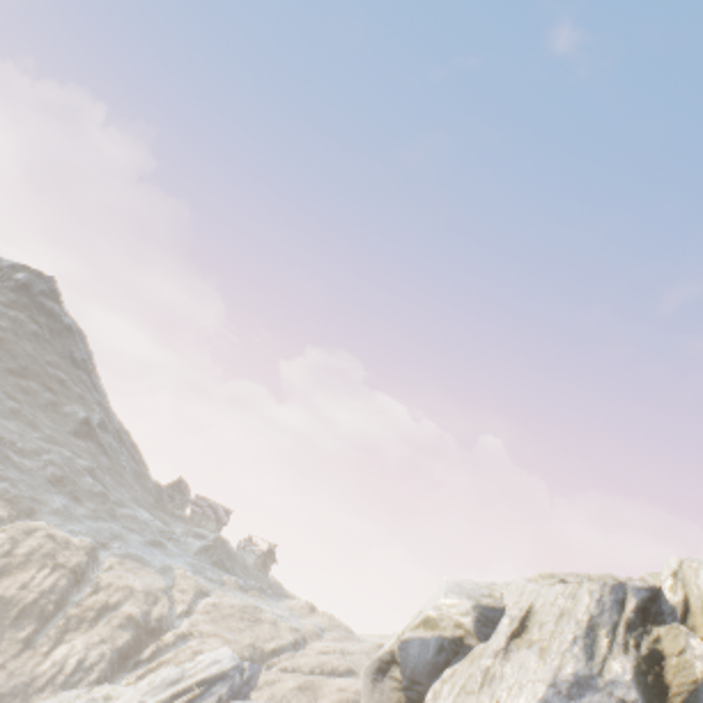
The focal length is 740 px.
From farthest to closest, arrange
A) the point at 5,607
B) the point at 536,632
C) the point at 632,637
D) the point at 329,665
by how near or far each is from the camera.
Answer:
the point at 329,665 > the point at 5,607 > the point at 536,632 > the point at 632,637

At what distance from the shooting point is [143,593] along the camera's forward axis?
209 feet

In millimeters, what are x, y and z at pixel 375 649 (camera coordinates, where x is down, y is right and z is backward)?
(29946, 1943, -75073)

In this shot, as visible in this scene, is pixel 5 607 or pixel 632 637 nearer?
pixel 632 637

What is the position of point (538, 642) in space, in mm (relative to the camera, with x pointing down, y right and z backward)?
(11468, 7171, -30019)

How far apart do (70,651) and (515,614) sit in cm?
3402

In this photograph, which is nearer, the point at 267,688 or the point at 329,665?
the point at 267,688

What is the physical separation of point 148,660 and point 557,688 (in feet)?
122

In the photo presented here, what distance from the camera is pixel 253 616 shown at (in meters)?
70.9

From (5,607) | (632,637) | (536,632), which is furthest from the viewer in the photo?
(5,607)

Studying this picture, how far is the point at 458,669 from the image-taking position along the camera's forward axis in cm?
3364

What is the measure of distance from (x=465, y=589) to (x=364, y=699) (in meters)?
7.74

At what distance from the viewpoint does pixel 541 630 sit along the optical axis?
30.5m

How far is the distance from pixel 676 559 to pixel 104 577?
4838 centimetres

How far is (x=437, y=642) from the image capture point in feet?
115

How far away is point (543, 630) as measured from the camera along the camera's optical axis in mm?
30317

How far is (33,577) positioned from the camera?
57.2m

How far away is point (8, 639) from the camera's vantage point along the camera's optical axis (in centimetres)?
5002

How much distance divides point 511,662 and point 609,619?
4.34 meters

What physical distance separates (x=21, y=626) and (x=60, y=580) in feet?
22.7

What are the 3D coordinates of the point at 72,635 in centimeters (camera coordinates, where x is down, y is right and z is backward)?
(2110, -2098, -5335)

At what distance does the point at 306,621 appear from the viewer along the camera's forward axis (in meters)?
79.9
